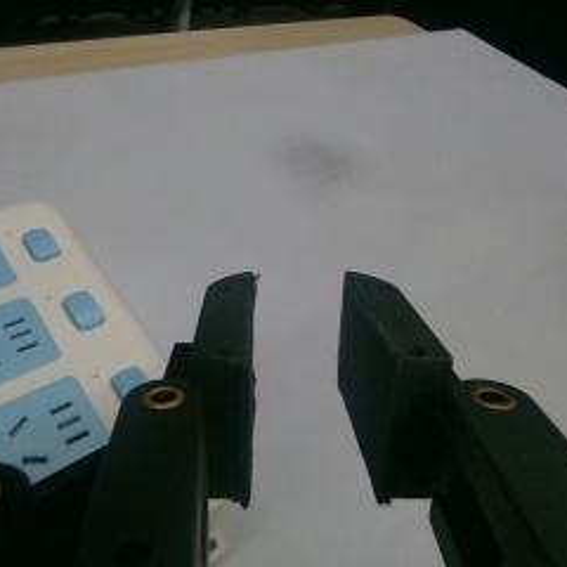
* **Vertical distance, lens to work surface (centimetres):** 20
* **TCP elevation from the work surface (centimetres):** 12
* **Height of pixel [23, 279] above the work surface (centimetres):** 3
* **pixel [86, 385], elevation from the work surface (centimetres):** 3
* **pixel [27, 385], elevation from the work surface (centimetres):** 3
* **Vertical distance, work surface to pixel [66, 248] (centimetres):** 3
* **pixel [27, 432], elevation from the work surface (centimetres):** 3
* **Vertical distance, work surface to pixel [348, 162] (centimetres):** 0
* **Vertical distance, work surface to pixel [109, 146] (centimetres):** 0
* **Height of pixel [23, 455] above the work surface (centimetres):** 3
